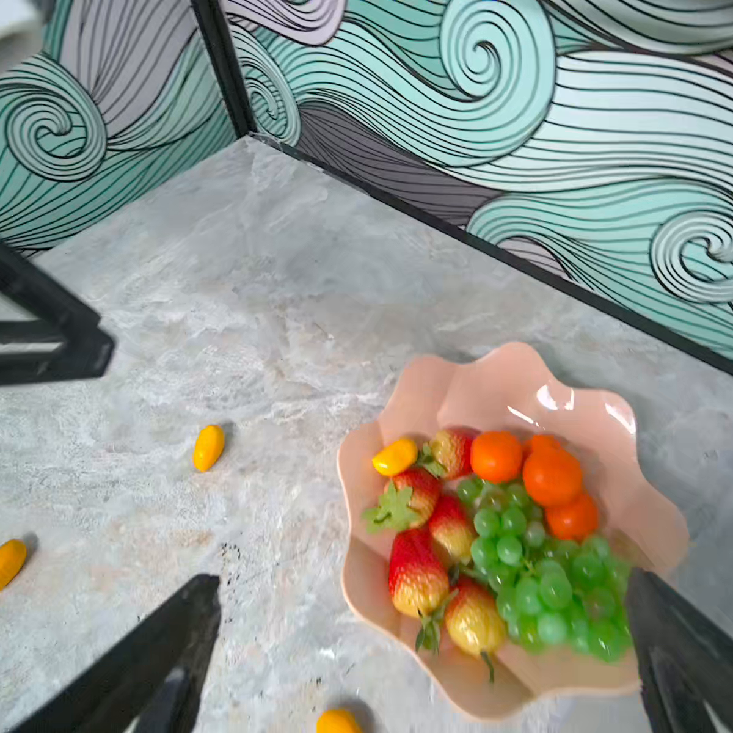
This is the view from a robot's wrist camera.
**Question:** Along the line the hand is pointing, how far ahead of the fingertips does the fruit bowl located at (499,393) lie?
**Answer:** 276 mm

**Question:** Along the line the hand is pointing, how far ahead of the fingertips does the little yellow fruit located at (210,441) lie?
**Answer:** 242 mm

**Question:** lateral offset of the little yellow fruit located at (210,441) from the gripper fingers?
**Answer:** 188 mm to the left

**Question:** Is the fruit bowl located at (499,393) sitting left or right of the fingertips?
**Answer:** right

